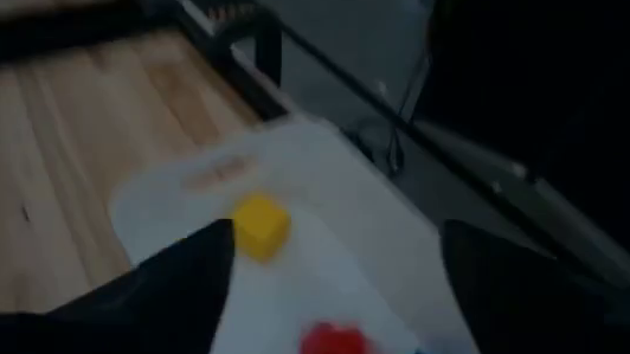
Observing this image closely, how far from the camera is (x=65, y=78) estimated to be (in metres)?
0.373

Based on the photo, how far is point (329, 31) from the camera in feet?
7.085

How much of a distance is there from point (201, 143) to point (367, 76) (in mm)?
1678

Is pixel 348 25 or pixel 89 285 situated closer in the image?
pixel 89 285

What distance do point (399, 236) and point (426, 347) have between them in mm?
69

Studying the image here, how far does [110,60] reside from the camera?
39.8cm

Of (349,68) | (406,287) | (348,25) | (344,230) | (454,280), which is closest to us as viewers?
(454,280)

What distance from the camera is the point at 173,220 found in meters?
0.220

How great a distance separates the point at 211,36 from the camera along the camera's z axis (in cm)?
40.9

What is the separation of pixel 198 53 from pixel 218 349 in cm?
31.9

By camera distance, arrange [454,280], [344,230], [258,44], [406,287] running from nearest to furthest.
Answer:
[454,280]
[406,287]
[344,230]
[258,44]

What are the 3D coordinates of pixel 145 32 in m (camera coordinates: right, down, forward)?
(-0.199, -0.169, 0.440)

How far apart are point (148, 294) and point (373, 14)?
2.529m

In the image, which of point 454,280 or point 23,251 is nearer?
point 454,280

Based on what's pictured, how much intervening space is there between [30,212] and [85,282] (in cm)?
7.7

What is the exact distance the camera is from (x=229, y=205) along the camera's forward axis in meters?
0.254

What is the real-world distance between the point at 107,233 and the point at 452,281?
0.805 feet

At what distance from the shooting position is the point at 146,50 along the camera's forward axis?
41.8cm

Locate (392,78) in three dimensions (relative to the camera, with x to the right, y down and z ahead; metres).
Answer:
(0.384, -0.488, 1.913)

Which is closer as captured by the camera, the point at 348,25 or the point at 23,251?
the point at 23,251

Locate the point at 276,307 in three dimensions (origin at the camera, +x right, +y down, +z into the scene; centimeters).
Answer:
(-2.4, 8.2, 24.3)

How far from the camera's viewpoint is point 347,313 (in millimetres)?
244

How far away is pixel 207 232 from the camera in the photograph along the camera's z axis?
0.093 metres
